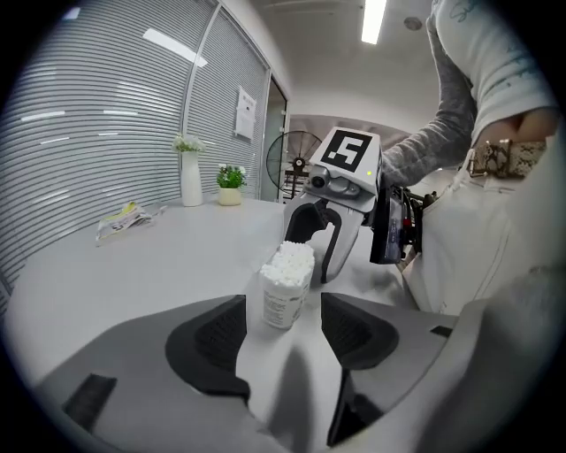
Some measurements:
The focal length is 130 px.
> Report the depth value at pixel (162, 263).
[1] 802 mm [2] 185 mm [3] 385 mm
[2] 185 mm
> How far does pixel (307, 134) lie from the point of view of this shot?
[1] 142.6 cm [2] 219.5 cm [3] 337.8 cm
[1] 142.6 cm
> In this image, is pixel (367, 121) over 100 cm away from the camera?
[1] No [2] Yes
[2] Yes
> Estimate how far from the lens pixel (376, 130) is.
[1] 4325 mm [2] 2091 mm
[2] 2091 mm
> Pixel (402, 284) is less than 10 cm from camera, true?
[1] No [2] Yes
[1] No
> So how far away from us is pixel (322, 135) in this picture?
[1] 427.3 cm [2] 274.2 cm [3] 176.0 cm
[2] 274.2 cm
